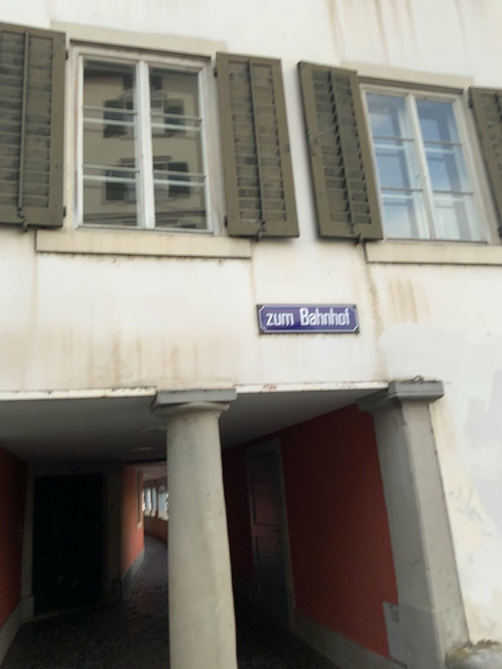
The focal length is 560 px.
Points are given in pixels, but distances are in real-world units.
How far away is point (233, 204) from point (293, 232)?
0.48 meters

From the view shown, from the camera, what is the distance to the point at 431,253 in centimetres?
434

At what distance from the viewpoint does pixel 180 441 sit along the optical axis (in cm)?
349

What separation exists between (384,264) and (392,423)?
1.18 metres

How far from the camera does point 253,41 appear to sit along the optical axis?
175 inches

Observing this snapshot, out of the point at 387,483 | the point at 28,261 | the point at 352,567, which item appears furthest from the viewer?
the point at 352,567

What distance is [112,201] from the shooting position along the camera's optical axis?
151 inches

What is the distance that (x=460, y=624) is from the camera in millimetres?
3570

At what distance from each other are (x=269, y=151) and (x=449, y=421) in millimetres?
2361

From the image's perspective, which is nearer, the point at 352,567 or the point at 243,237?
the point at 243,237

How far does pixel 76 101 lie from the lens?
12.9 ft

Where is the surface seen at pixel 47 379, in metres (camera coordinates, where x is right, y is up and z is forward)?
(-1.22, -0.28, 3.32)

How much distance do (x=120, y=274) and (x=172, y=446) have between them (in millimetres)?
1167

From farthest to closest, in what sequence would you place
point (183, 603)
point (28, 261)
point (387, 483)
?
point (387, 483)
point (28, 261)
point (183, 603)

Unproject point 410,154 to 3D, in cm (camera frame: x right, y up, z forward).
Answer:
(134, 151, 473)

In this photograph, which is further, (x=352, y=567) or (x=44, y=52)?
(x=352, y=567)

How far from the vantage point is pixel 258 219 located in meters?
3.97

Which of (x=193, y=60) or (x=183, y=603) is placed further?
(x=193, y=60)

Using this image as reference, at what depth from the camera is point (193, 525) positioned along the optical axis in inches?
131

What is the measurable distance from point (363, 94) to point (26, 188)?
2799 millimetres

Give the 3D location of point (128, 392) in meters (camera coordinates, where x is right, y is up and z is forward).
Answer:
(-0.76, -0.36, 3.43)

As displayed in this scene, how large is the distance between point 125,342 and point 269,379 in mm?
960

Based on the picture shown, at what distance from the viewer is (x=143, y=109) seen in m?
4.10
